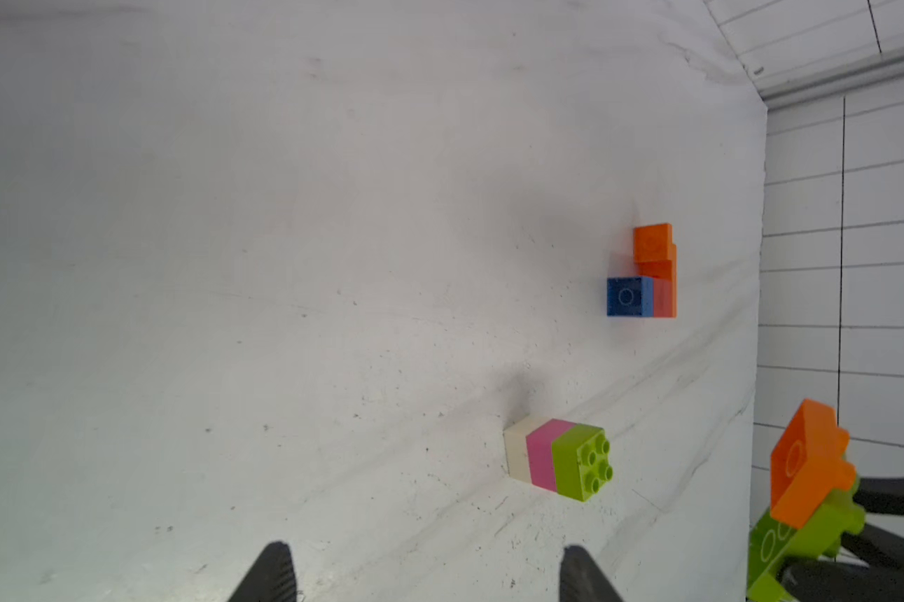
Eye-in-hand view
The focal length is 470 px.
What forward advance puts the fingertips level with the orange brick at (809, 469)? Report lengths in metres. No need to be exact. In the pointing direction, the distance still to close between the jaws and the orange brick at (809, 469) is 0.06 m.
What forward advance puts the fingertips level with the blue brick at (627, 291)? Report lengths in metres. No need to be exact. In the pointing direction, the distance still to close between the jaws and the blue brick at (627, 291) is 0.30 m.
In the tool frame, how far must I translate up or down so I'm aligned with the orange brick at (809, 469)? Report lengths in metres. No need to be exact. The TCP, moving up or down in the gripper's frame to center on the orange brick at (809, 469), needs to go 0.03 m down.
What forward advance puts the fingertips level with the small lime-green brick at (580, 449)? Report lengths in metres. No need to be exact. In the pointing direction, the distance still to close between the jaws and the small lime-green brick at (580, 449) is 0.15 m.
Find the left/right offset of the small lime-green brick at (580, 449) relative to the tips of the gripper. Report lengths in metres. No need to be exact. To line the gripper up with the small lime-green brick at (580, 449), it needs to move 0.09 m right.
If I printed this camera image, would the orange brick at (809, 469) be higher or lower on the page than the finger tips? The orange brick at (809, 469) is higher in the camera image.
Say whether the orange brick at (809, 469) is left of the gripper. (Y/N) N.
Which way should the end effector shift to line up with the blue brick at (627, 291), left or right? From the hand's current position, the blue brick at (627, 291) is to the right.
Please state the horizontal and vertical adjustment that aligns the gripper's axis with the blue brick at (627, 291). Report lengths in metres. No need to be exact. The alignment correction needed for the blue brick at (627, 291) in gripper coordinates is 0.17 m right and 0.09 m down.
